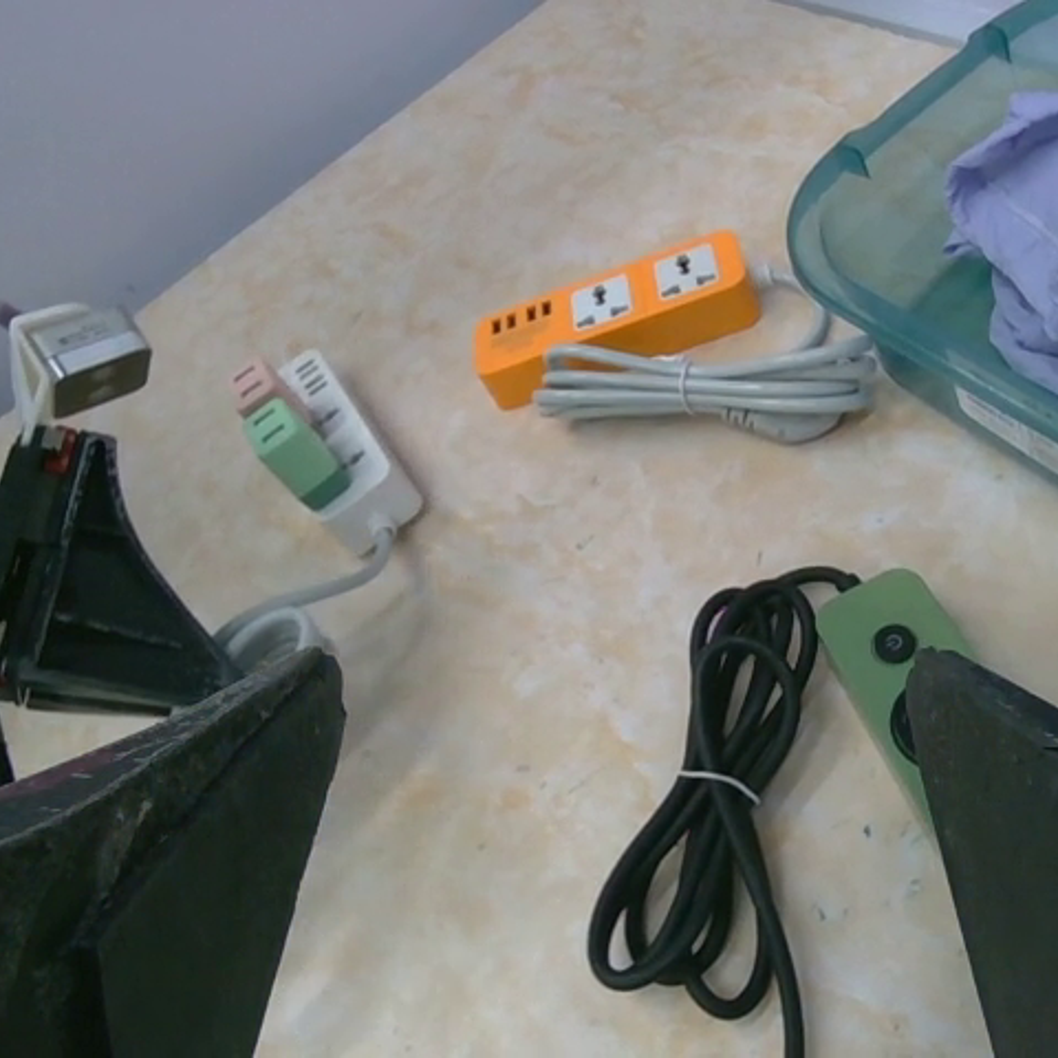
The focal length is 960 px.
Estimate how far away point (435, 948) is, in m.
0.38
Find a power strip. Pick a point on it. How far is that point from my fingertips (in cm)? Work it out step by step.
Where the fingertips would meet: pixel (632, 667), depth ≈ 14.9 cm
Power strip: pixel (673, 298), depth ≈ 50.7 cm
Ahead = object depth − fingertip depth = 50.7 − 14.9 = 35.8 cm
Right of the fingertips ≈ 1.2 cm
Down from the fingertips ≈ -14.6 cm
Total distance = √(ahead² + right² + down²) = √(35.8² + 1.2² + (-14.6)²) = 38.7 cm
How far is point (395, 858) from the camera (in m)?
0.41
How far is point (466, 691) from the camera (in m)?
0.45
